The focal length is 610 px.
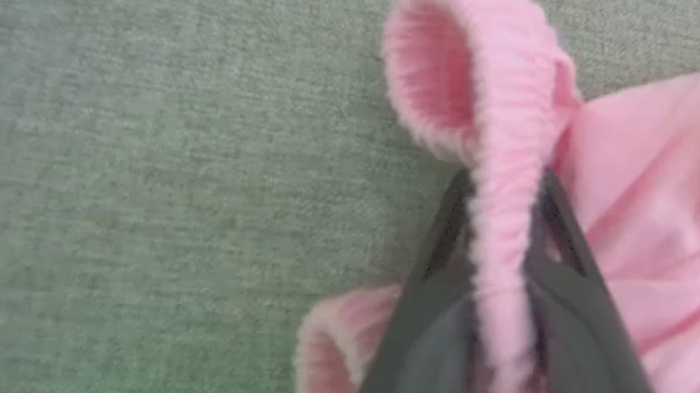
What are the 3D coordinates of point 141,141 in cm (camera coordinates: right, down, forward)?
(-3.2, -0.9, 10.5)

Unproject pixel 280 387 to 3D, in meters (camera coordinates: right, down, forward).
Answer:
(-0.010, 0.029, 0.101)

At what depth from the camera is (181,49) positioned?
0.107m

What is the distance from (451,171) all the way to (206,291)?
0.145 ft

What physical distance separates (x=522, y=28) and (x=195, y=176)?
0.188ft

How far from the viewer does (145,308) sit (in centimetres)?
10.1

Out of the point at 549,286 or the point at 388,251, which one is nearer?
the point at 549,286

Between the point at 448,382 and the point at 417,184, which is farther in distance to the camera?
the point at 417,184

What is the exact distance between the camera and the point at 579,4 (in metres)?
0.115

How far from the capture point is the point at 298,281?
0.339 ft

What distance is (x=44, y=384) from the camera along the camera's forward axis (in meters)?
0.099

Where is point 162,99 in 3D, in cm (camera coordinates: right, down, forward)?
(-3.0, -1.6, 10.6)

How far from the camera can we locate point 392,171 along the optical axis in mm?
107

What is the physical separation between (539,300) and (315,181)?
0.149ft

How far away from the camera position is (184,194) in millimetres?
104

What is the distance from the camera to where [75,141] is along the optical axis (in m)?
0.104

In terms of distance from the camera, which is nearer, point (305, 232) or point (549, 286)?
point (549, 286)

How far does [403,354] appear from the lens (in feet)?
0.230

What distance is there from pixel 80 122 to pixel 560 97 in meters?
0.078

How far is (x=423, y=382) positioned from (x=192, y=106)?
6.2 cm

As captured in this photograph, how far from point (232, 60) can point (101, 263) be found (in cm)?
3.8
